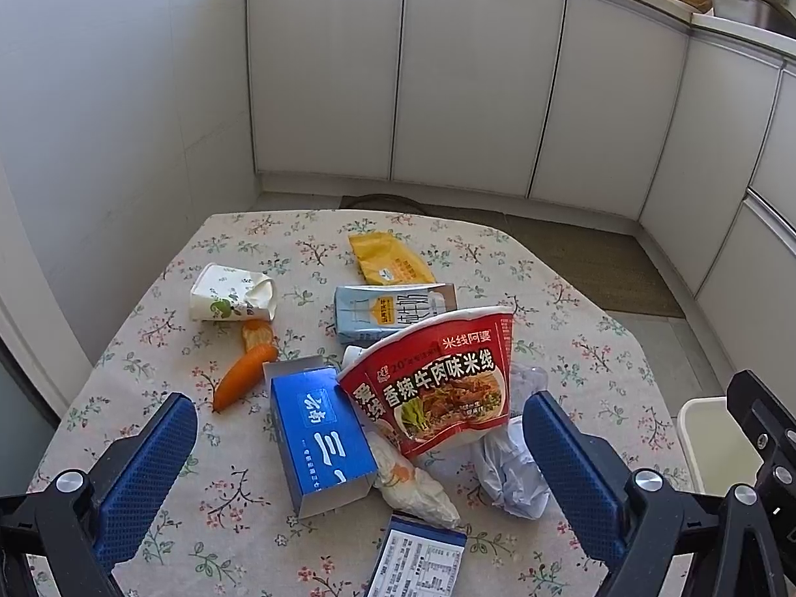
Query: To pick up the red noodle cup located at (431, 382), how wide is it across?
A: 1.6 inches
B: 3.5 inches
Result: B
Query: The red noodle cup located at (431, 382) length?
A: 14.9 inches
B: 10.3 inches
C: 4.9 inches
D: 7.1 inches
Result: C
